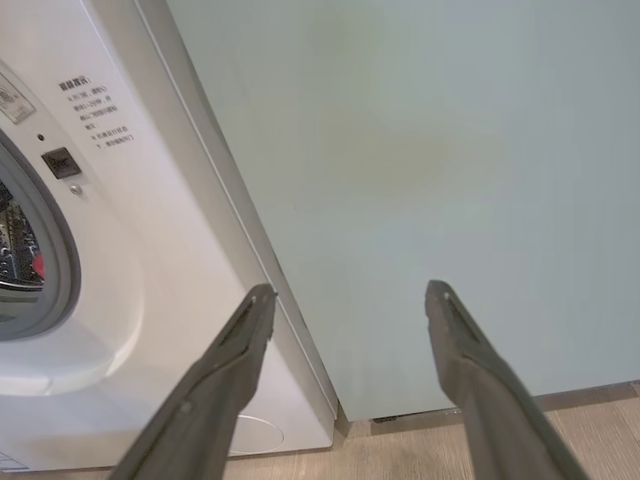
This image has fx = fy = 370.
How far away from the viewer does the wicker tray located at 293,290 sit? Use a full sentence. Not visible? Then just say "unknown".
unknown
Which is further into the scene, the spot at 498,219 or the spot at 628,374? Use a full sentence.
In this photo, of the spot at 498,219 and the spot at 628,374, the more distant one is the spot at 628,374.
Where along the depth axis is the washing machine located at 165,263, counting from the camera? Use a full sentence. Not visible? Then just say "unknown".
The washing machine located at 165,263 has a depth from the camera of 32.6 cm.
